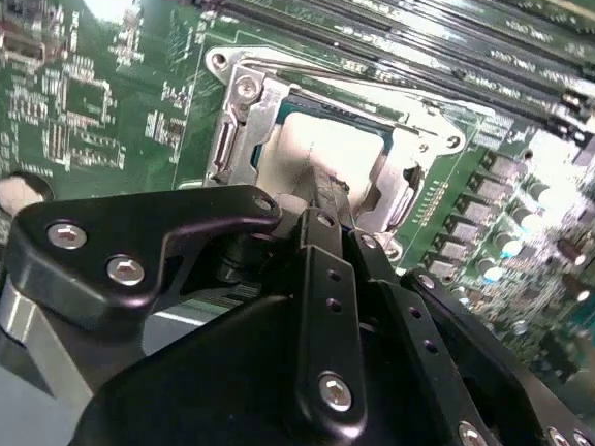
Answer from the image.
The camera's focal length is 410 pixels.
farther from viewpoint the spot at column 468, row 274 vs the motherboard at column 88, row 101:
The spot at column 468, row 274.
farther from viewpoint the spot at column 588, row 432 vs the metal-framed socket at column 232, row 122:
The metal-framed socket at column 232, row 122.
farther from viewpoint the spot at column 519, row 378 vs the cpu at column 347, row 145:
The cpu at column 347, row 145.
farther from viewpoint the spot at column 28, row 327 vs the spot at column 228, row 178:
The spot at column 228, row 178.
